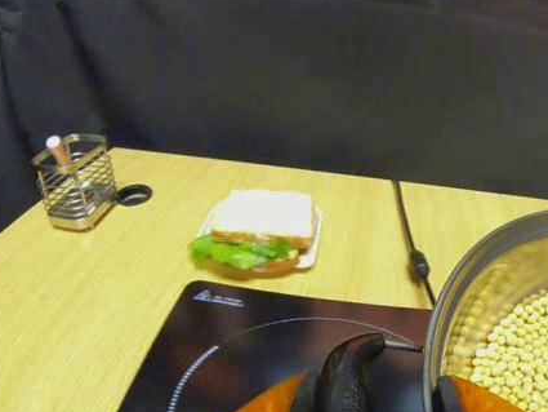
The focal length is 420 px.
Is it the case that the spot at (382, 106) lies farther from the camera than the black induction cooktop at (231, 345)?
yes

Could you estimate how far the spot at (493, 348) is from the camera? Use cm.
It's 17.4 cm away.

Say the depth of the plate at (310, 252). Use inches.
That's 17.6 in.

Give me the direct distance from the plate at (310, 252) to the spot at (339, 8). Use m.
They're about 0.402 m apart.

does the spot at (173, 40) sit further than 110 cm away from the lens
no

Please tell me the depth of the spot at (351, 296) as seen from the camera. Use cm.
Estimated at 40.1 cm.

